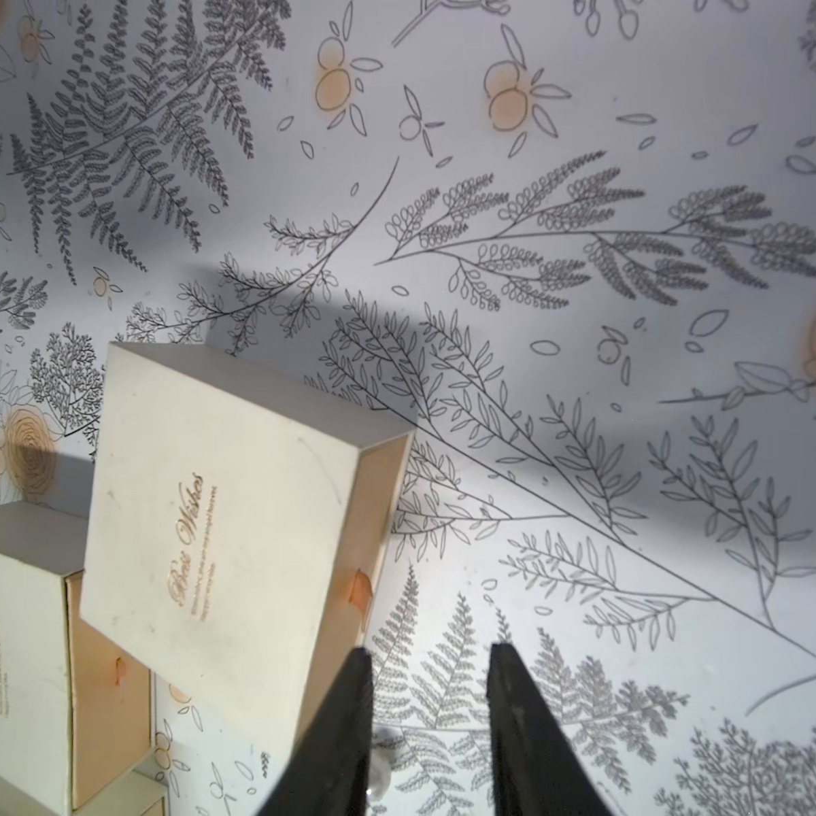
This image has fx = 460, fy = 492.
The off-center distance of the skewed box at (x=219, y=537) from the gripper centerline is 6.0 centimetres to the left.
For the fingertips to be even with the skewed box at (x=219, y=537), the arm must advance 4.0 centimetres.
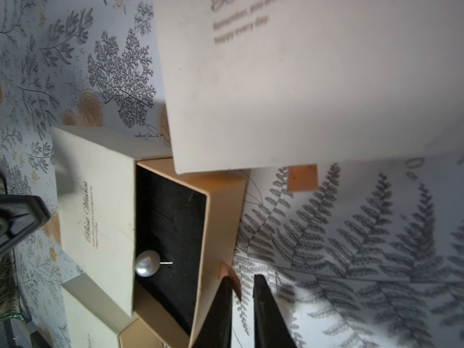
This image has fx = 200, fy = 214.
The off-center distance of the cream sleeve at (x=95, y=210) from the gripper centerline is 9.1 centimetres to the left.
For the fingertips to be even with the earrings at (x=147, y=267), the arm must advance 1.6 centimetres.
